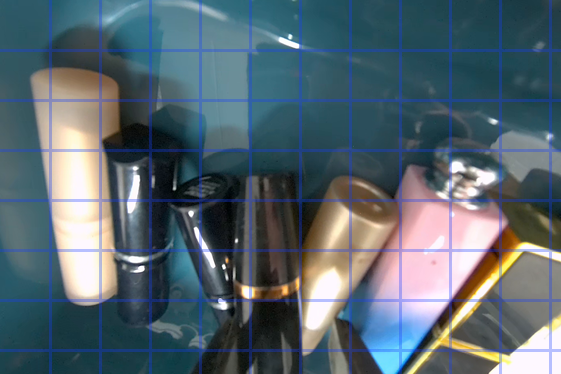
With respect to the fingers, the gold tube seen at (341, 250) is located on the right.
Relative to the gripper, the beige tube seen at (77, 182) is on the left.
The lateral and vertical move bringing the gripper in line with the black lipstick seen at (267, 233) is 0.5 cm left and 4.2 cm up.
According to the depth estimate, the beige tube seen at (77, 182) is 8.3 cm from the camera.
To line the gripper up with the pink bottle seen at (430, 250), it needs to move 3.6 cm right.
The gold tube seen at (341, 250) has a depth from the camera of 7.6 cm.
